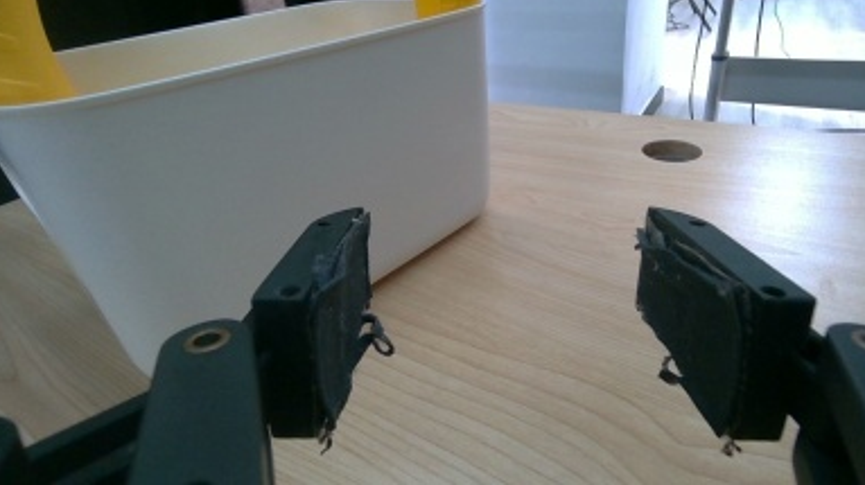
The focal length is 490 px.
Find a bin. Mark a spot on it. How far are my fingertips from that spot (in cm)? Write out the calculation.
Where the fingertips would meet: pixel (500, 251), depth ≈ 11.2 cm
Bin: pixel (265, 134), depth ≈ 21.2 cm
Forward = object depth − fingertip depth = 21.2 − 11.2 = 10.0 cm
Right of the fingertips ≈ -9.4 cm
Down from the fingertips ≈ -4.4 cm
Distance = √(forward² + right² + down²) = √(10.0² + (-9.4)² + (-4.4)²) = 14.4 cm
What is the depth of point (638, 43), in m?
1.733
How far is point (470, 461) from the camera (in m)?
0.202
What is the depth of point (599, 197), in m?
0.381
